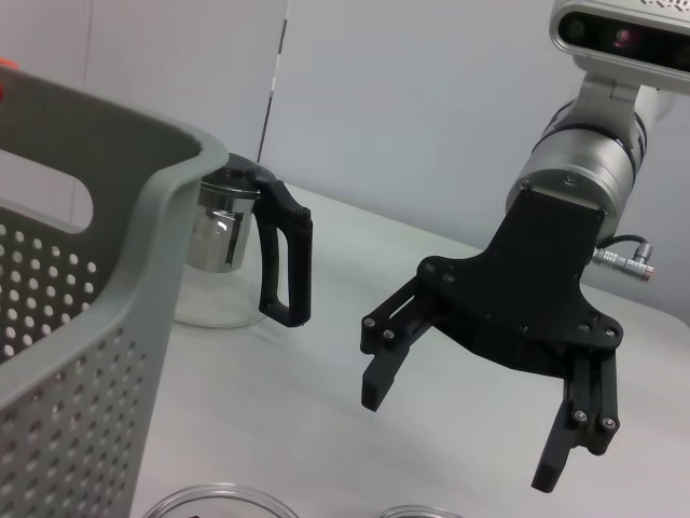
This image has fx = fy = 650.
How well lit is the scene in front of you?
Brightly and fairly evenly lit.
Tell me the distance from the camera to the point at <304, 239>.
18.4 inches.
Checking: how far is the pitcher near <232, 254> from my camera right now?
19.6 inches.
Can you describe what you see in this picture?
A robot arm with a black two-fingered gripper hangs over a white table, with a grey-green perforated basket, a glass pitcher with a black handle, and the rims of round clear dishes also in view.
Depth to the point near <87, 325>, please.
7.2 inches.
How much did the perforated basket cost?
I can't tell its price from a photo.
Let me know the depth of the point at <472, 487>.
16.0 inches.
